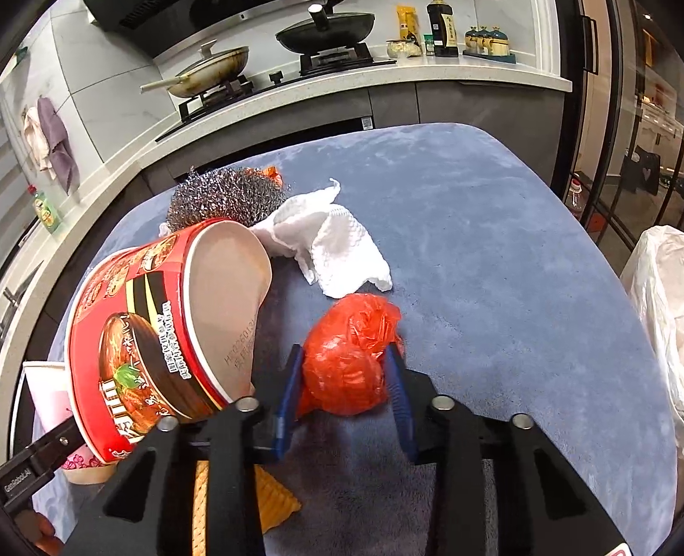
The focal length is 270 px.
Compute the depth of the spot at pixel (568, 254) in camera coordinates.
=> Roughly 6.2 in.
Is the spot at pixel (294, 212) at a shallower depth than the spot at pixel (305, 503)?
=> No.
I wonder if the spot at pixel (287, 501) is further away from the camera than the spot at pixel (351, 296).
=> No.
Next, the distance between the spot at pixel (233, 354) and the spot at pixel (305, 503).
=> roughly 3.2 in
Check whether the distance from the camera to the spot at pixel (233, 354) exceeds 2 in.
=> Yes.
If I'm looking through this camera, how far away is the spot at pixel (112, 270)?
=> Its depth is about 4.2 in.
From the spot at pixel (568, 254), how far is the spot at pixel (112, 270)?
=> The distance is about 11.9 in.
